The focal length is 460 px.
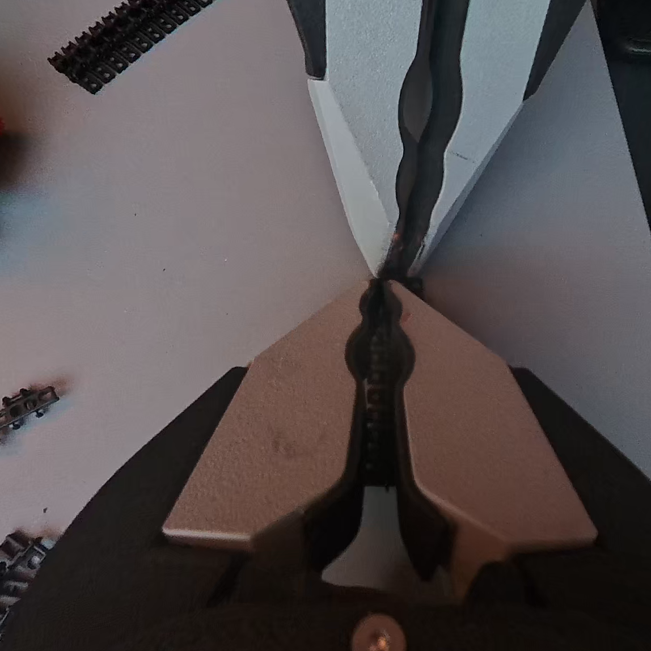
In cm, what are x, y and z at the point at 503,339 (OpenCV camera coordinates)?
(6.4, 0.5, 15.5)

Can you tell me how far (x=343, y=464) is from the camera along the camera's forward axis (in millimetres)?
75

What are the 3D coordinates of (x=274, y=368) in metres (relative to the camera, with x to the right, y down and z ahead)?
(-0.010, 0.009, 0.097)

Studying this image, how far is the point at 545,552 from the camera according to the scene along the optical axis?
0.059 metres

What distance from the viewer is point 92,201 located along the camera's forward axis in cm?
17.0

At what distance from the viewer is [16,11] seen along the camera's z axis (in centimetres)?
19.1

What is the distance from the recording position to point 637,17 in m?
0.258

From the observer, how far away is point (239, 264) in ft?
0.537

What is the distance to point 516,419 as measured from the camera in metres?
0.080

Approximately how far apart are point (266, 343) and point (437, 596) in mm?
95

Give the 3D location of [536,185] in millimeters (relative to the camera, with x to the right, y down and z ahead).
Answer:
(85, -55, 172)

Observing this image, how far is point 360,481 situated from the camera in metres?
0.079

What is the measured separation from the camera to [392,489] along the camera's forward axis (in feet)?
0.469
